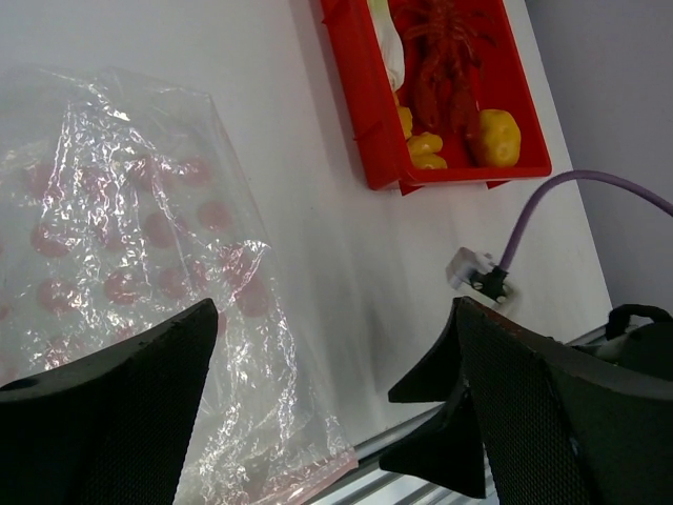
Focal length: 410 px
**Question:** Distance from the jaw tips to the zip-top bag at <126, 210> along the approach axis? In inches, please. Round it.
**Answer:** 5

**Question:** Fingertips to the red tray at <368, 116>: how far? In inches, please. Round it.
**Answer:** 13

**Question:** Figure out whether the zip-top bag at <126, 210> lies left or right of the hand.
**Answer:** left

